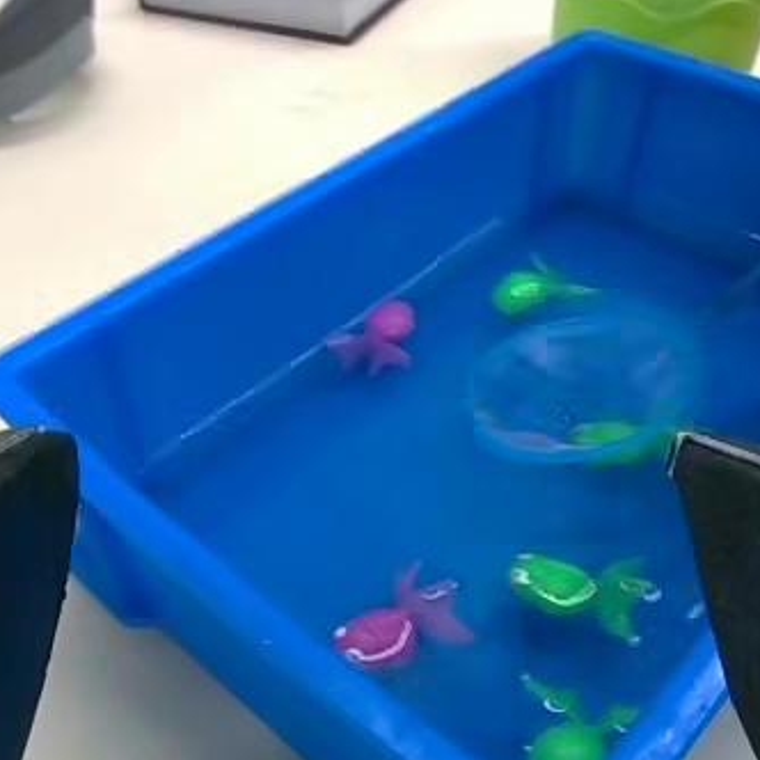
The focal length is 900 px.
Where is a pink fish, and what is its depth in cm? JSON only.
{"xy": [390, 323], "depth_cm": 32.6}
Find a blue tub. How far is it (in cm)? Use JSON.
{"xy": [676, 165], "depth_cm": 35.7}
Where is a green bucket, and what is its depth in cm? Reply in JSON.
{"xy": [706, 10], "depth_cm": 38.6}
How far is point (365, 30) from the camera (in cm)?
59.1
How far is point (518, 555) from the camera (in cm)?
25.7
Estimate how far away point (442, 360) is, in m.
0.323
